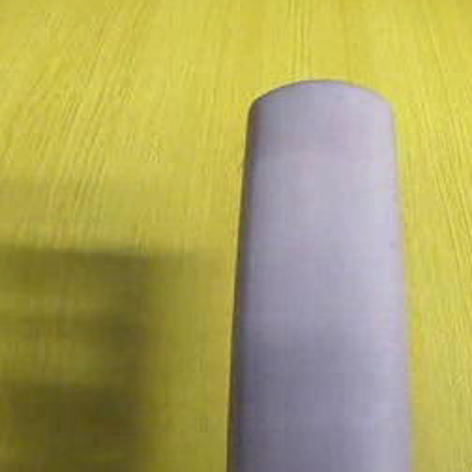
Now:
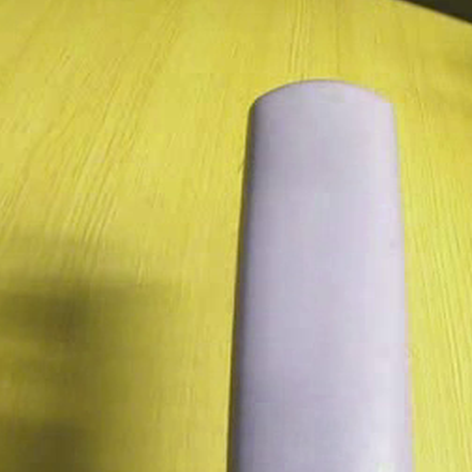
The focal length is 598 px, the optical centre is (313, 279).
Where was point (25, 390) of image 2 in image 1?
[23, 376]
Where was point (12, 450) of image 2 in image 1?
[13, 440]
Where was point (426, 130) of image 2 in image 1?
[438, 69]
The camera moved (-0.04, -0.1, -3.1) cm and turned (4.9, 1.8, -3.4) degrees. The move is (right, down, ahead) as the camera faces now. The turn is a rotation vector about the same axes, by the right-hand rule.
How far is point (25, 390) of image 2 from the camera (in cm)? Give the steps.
Same point in image 1: (23, 376)
Lens distortion: too large to triangulate
Depth ≈ 28.3 cm
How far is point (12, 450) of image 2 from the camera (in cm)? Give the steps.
Same point in image 1: (13, 440)
Lens distortion: too large to triangulate
Depth ≈ 26.2 cm
